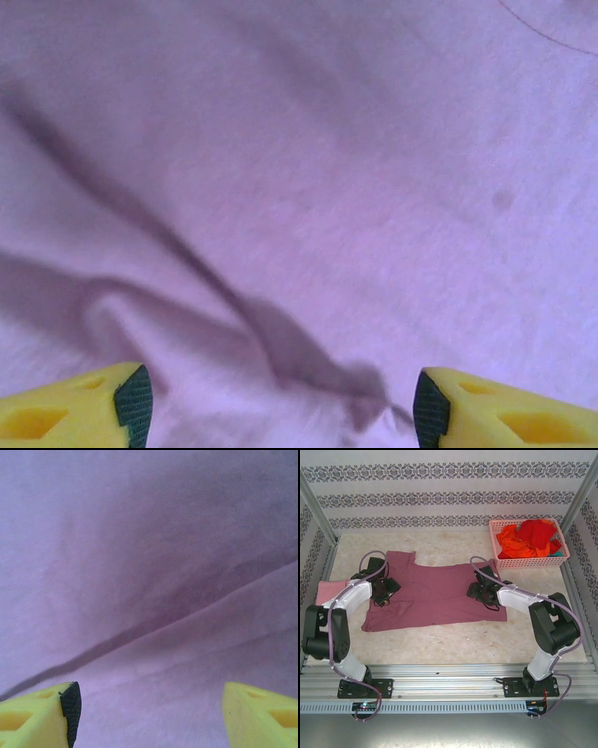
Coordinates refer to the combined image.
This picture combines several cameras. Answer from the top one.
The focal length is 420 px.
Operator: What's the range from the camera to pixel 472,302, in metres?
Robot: 0.201
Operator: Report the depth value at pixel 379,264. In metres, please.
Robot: 0.175
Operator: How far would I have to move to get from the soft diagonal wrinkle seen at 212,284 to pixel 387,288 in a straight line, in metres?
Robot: 0.076
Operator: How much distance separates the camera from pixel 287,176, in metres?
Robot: 0.151
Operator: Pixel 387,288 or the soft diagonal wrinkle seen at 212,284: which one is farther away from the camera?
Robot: pixel 387,288
